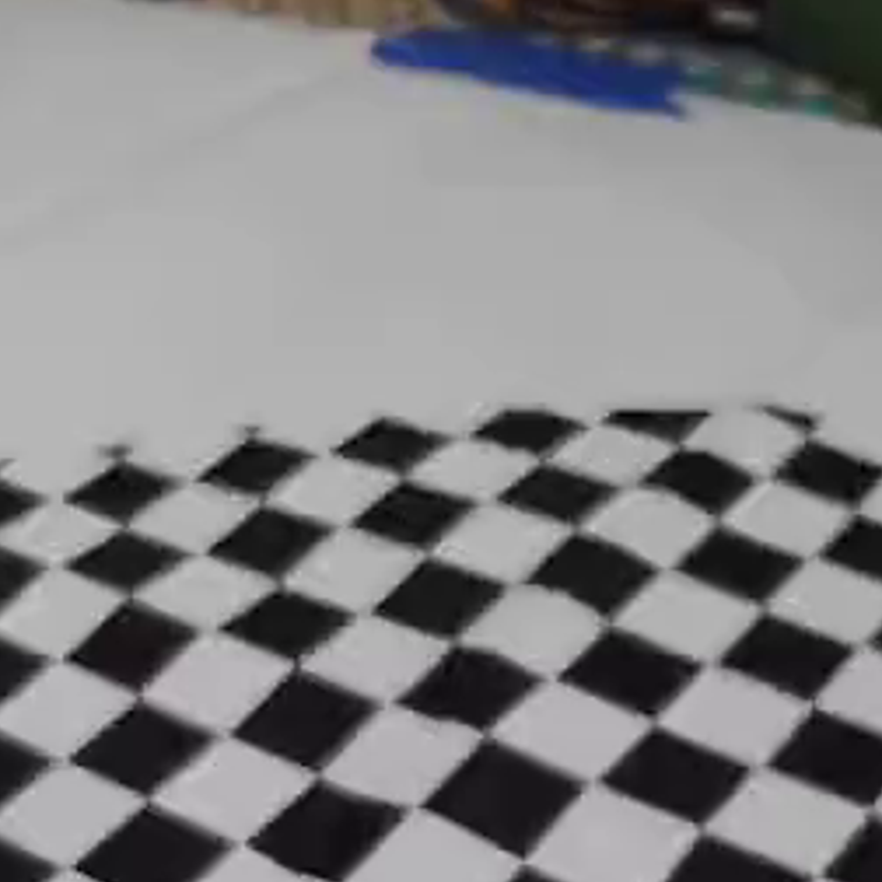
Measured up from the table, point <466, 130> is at 0.0 cm.
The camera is 20.3 cm above the table.
